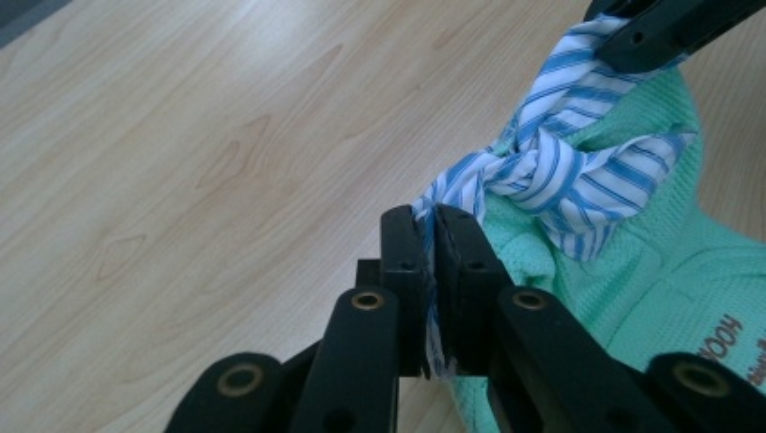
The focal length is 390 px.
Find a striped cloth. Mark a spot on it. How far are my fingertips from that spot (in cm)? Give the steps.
Where the fingertips would meet: pixel (416, 242), depth ≈ 11.4 cm
Striped cloth: pixel (580, 188), depth ≈ 10.9 cm
Ahead = object depth - fingertip depth = 10.9 - 11.4 = -0.5 cm
Right of the fingertips ≈ 4.6 cm
Down from the fingertips ≈ -1.5 cm
Straight-line distance = √(ahead² + right² + down²) = √((-0.5)² + 4.6² + (-1.5)²) = 4.9 cm
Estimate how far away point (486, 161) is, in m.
0.10
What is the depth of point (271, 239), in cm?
21.3
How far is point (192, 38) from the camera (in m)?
0.27
